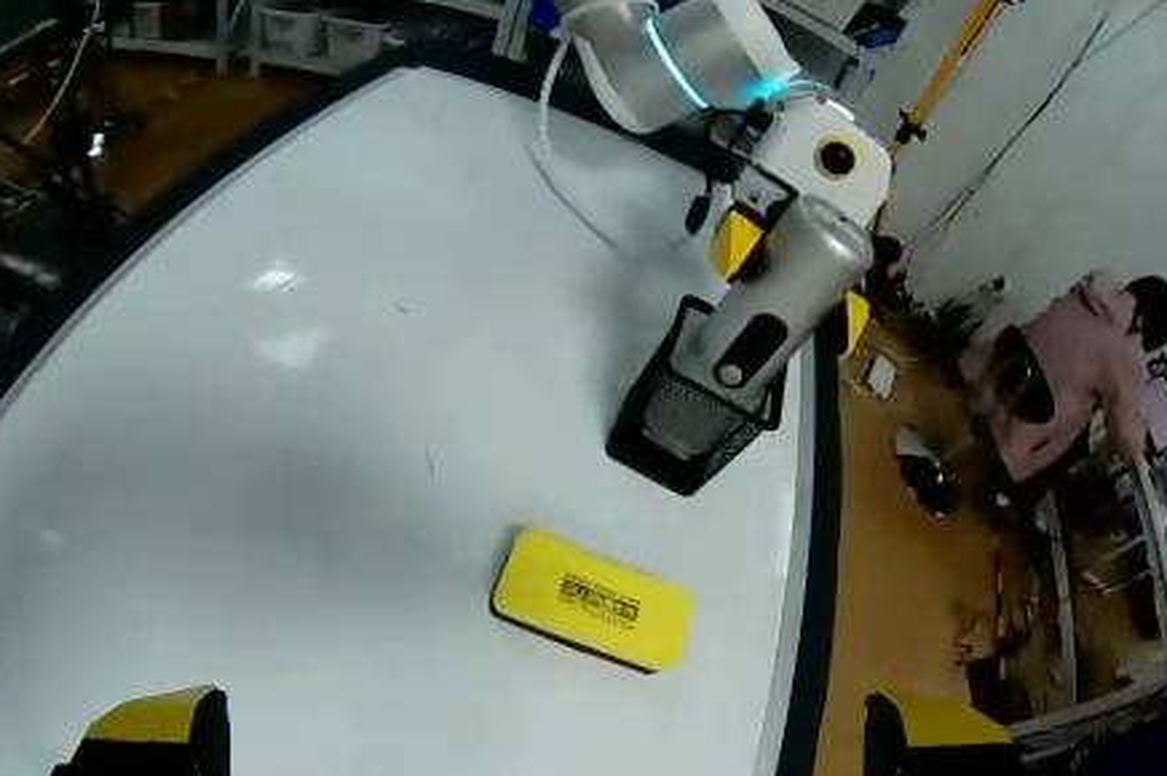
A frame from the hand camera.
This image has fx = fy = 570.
Judging from the image, how far is the probe at (x=761, y=325) from the eraser at (x=592, y=600)?
Answer:
approx. 170 millimeters
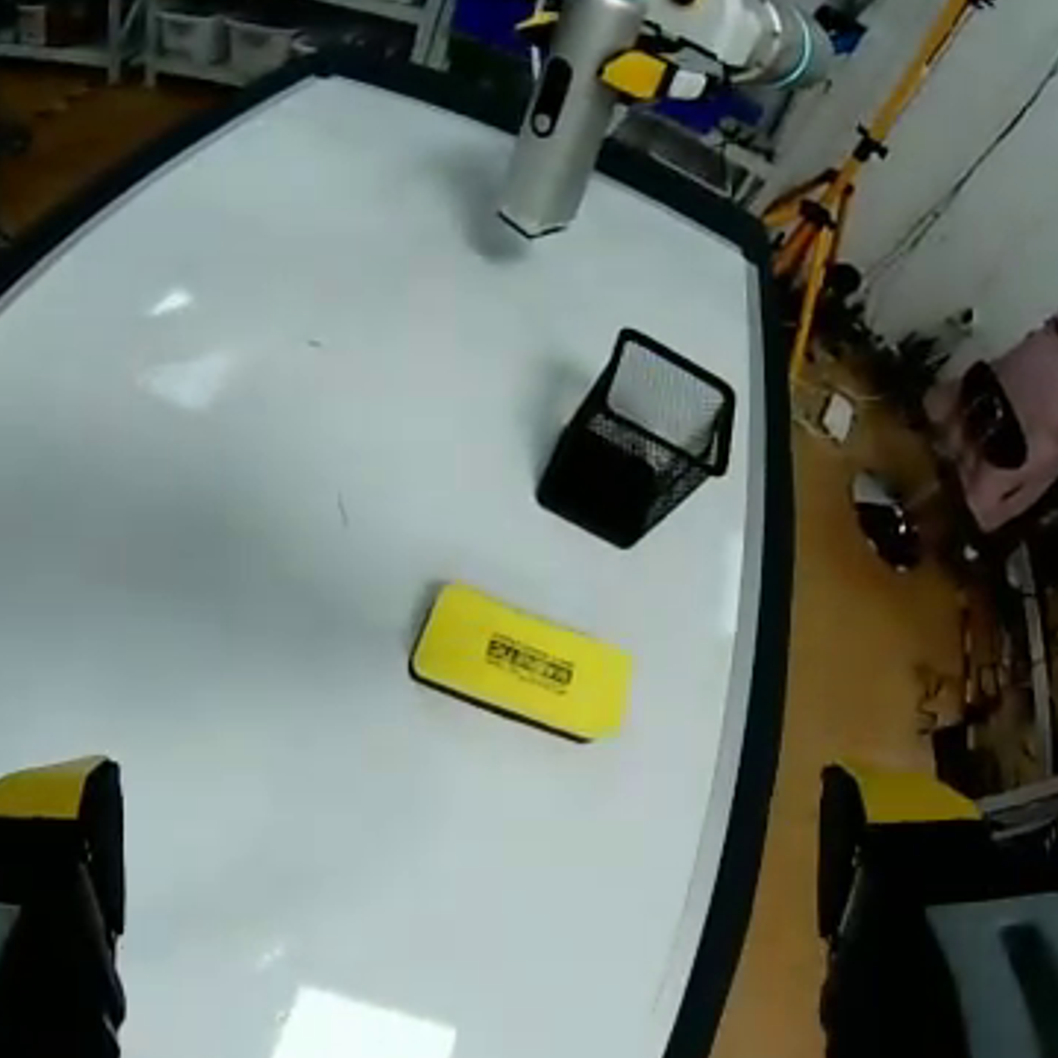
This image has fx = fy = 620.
Judging from the image, how far is the holder at (x=636, y=436) from the eraser at (x=524, y=659)?
Answer:
approx. 126 millimeters
